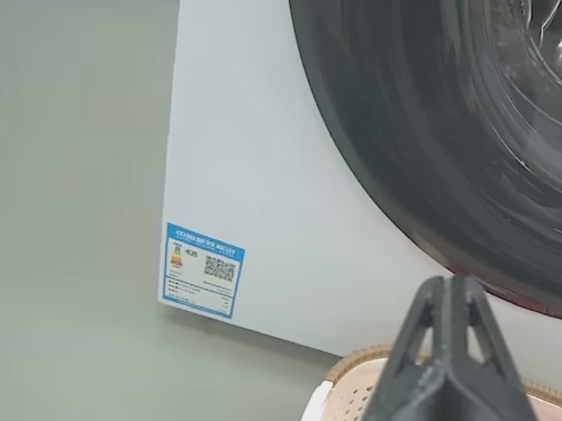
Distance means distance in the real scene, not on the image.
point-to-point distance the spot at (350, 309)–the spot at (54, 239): 33.3 cm
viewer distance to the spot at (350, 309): 52.2 cm
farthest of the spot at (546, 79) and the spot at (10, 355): the spot at (10, 355)
